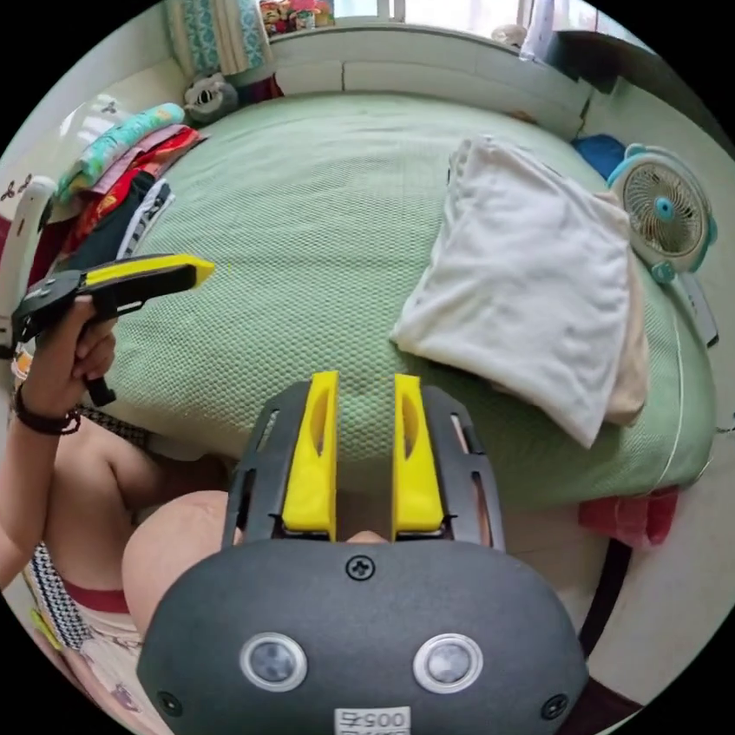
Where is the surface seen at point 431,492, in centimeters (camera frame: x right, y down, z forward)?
(1.9, 3.7, 6.4)

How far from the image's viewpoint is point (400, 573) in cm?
4.0

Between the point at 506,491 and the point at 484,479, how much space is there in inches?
8.70

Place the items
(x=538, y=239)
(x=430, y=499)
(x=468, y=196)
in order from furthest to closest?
(x=468, y=196) > (x=538, y=239) > (x=430, y=499)

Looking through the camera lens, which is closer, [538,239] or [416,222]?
[538,239]

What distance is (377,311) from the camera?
0.838 ft

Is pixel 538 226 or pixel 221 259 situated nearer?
pixel 538 226

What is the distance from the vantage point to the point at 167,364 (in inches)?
10.14

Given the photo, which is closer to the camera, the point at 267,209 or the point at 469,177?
the point at 469,177

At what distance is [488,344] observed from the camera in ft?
0.526

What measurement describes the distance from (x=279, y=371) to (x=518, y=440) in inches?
10.02

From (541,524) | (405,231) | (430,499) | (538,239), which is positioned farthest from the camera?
(541,524)

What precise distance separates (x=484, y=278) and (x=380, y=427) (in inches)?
6.20

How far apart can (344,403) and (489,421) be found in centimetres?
14.3

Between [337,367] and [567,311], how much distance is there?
0.216m

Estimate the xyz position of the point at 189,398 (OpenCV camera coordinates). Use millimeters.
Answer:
(-214, 34, 244)

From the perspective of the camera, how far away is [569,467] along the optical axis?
20.9 centimetres

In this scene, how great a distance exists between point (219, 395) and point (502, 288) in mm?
294

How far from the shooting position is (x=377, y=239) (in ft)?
0.963

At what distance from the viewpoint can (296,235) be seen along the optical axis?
0.305 m

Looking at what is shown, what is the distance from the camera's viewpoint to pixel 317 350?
24.4 cm

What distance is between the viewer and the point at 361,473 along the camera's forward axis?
23.2 centimetres

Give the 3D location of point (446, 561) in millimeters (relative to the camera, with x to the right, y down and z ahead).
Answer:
(18, 43, 42)
